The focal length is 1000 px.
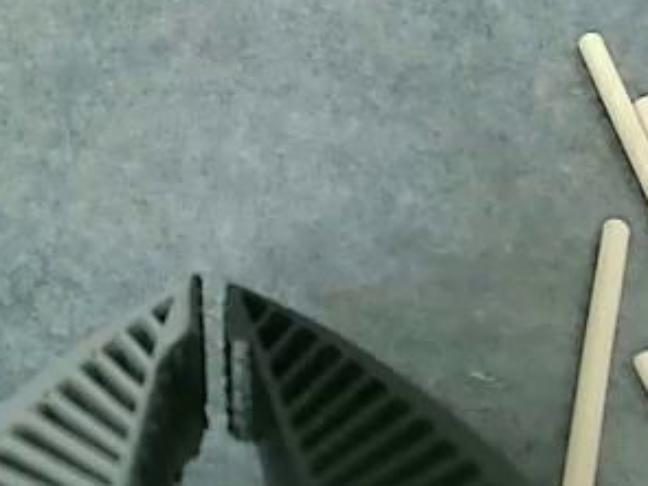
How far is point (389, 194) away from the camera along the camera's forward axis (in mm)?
184

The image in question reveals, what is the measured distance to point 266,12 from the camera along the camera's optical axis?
0.18 metres

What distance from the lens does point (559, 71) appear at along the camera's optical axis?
0.20 m

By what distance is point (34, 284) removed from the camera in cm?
16.6

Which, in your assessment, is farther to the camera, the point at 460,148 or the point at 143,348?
the point at 460,148

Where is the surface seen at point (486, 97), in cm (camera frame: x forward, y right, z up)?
(19.2, 3.1, 2.8)

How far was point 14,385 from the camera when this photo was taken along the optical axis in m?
0.16

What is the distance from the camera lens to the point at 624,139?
7.70 inches

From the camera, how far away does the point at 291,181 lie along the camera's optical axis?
18.0cm

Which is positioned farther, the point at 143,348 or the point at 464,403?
the point at 464,403

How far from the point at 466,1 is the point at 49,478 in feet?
0.44

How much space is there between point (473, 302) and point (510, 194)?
0.02 metres

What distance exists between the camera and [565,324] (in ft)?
0.61

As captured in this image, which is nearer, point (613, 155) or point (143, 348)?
point (143, 348)

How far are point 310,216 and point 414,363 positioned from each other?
0.03 metres

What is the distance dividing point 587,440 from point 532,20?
0.08m

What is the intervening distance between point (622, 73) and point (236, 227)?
0.277 ft

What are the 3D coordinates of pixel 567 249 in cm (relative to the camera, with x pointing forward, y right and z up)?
(19.0, 4.5, -0.1)

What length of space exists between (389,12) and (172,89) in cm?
4.6

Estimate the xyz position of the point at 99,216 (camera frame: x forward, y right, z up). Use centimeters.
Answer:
(17.0, -3.9, 0.4)

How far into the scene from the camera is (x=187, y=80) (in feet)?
0.59
